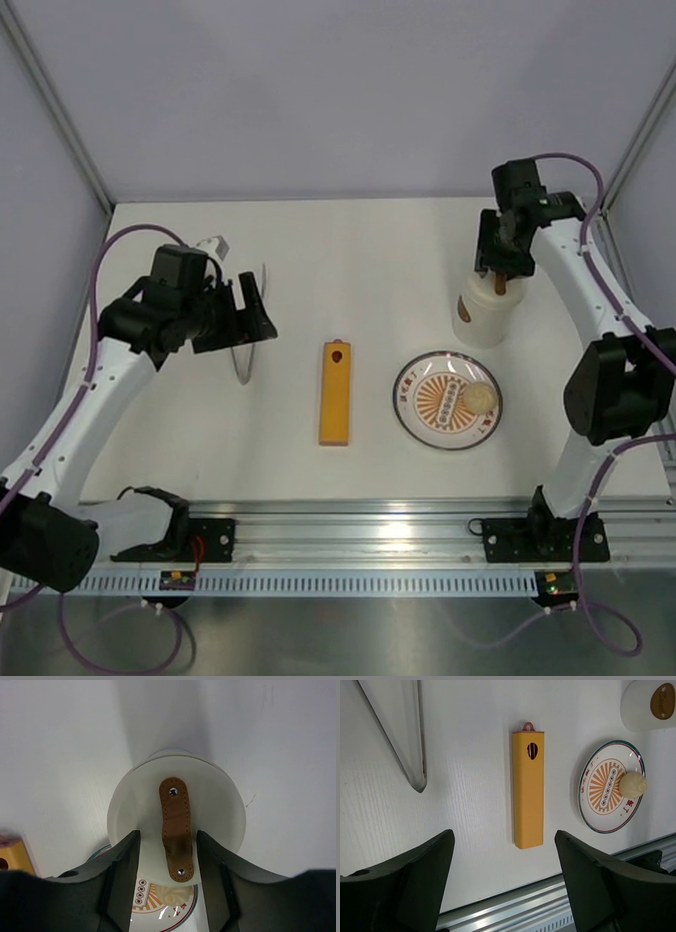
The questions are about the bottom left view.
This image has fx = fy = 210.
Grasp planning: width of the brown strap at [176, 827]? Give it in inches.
0.8 inches
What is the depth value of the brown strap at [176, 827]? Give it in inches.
5.5 inches
